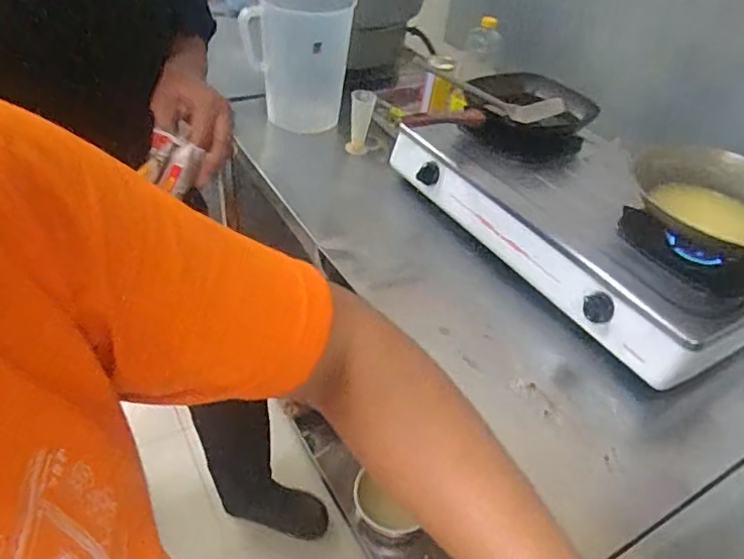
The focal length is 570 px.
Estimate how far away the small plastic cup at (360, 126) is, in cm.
125.0
